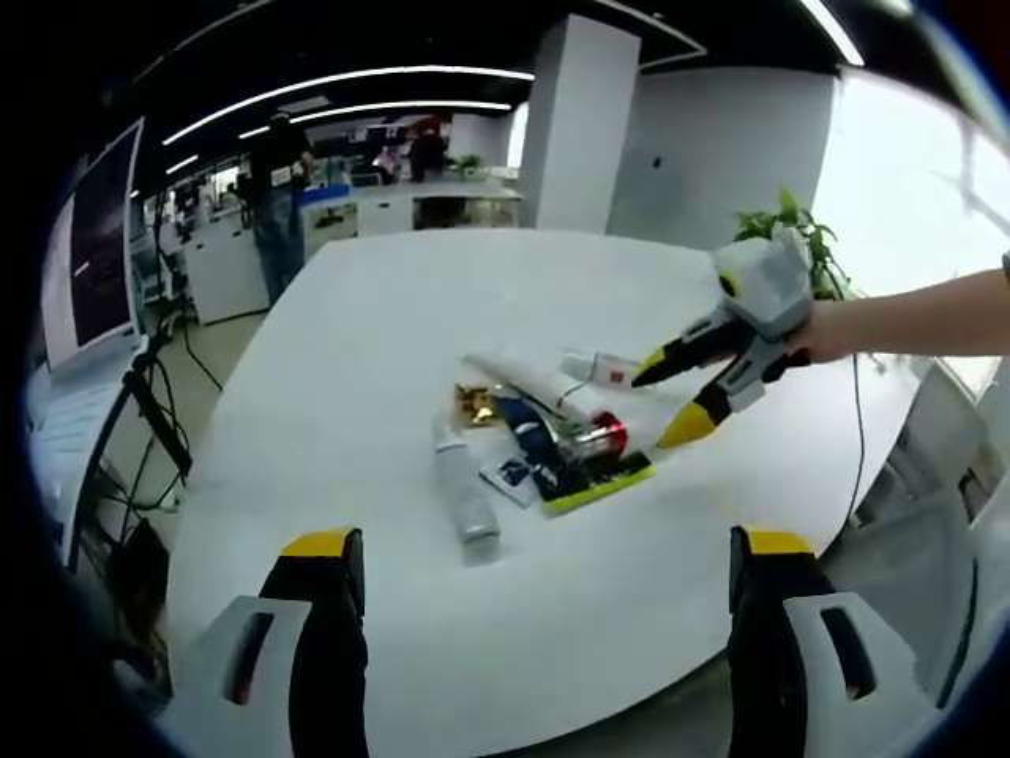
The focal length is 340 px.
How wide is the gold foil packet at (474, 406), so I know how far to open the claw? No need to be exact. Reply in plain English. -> I'd say 0.04 m.
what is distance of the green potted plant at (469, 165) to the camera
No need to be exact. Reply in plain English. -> Roughly 4.17 m from the viewpoint.
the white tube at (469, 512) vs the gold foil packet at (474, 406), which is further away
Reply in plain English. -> I'd go with the gold foil packet.
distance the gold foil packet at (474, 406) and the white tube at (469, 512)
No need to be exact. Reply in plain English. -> About 0.14 m, straight-line.
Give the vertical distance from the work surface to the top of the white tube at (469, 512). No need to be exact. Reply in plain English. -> Its top is 0.03 m up.
